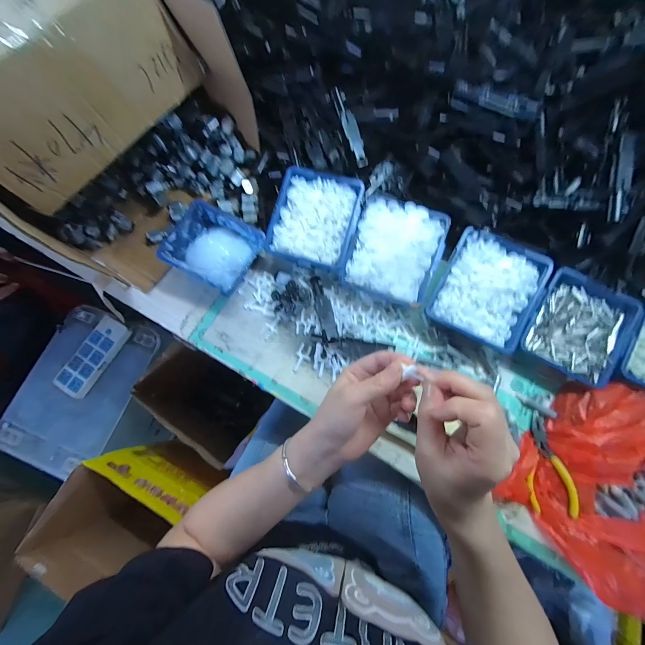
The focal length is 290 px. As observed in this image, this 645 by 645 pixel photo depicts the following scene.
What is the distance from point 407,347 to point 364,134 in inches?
14.12

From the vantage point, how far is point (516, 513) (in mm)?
355

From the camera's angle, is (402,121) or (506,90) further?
(402,121)

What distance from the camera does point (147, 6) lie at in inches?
13.59

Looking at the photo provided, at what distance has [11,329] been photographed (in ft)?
3.103

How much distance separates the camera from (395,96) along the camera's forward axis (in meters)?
0.459

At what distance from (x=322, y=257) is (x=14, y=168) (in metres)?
0.373

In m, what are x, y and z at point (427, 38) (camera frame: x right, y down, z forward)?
(0.159, -0.431, 0.434)

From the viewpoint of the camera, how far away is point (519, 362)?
0.402m

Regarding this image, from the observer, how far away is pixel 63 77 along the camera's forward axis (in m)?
0.322

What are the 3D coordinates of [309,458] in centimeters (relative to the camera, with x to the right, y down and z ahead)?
(-1.2, 12.4, 26.1)

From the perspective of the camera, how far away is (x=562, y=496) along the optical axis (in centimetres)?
34.2

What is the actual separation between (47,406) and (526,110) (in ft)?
3.938

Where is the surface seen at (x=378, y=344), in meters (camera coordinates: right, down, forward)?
(0.080, 0.030, 0.405)

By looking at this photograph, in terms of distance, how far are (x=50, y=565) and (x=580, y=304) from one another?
1.136 m

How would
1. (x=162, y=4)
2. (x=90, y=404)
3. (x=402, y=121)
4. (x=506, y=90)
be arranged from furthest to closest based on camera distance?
(x=90, y=404) → (x=402, y=121) → (x=506, y=90) → (x=162, y=4)

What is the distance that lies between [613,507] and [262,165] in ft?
2.187

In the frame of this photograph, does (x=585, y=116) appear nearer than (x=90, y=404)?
Yes

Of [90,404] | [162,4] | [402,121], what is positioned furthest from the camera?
[90,404]

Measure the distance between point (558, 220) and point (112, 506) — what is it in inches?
43.77

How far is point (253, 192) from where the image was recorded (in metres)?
0.493

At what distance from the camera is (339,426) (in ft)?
0.796

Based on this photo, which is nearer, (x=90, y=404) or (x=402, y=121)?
(x=402, y=121)
